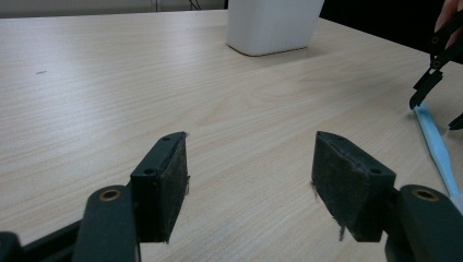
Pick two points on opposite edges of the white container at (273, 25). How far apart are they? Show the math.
Actual size ≈ 13.7 cm
Edges: (227, 28), (315, 28)
Size in the image = 315 - 227 = 88 px
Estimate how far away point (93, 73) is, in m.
0.243
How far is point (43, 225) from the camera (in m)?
0.117
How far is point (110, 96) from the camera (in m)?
0.215
